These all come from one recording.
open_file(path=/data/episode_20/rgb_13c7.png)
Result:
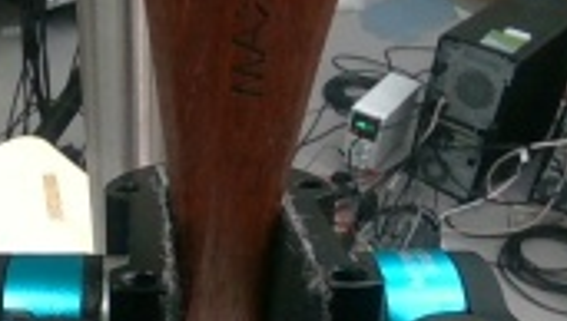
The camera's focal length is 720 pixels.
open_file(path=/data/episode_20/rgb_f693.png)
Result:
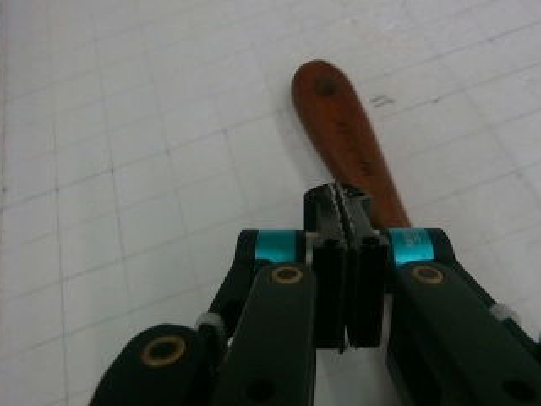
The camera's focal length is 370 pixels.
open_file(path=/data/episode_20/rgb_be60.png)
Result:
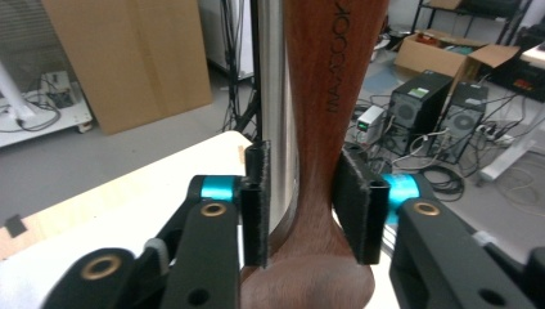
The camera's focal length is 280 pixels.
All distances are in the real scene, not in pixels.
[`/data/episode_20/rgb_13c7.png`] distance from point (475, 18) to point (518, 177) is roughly 0.4 metres
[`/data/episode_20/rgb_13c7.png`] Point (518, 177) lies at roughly 1.7 metres from the camera.
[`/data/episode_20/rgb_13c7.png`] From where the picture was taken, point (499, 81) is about 1.5 metres away.
